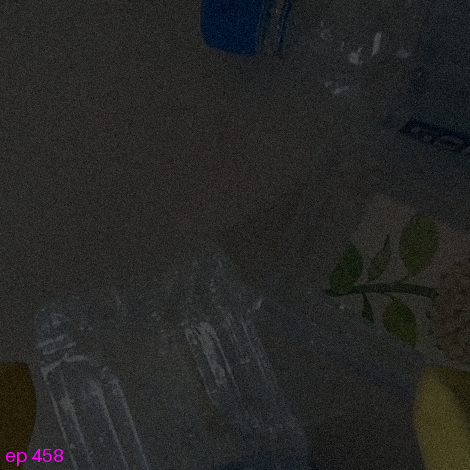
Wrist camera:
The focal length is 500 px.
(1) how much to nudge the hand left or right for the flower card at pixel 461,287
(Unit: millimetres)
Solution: Right 52 millimetres.
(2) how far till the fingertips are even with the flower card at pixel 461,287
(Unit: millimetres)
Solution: 21 millimetres.
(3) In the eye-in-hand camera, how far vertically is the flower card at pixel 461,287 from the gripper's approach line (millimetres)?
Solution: Up 8 millimetres.
